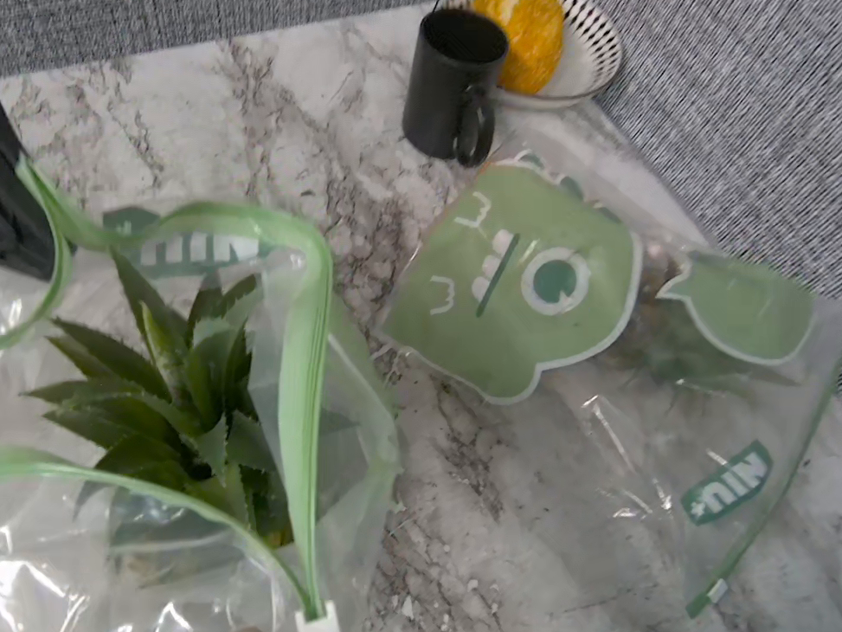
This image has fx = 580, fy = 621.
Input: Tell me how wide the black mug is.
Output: 2.9 in.
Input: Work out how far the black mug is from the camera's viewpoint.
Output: 21.5 in.
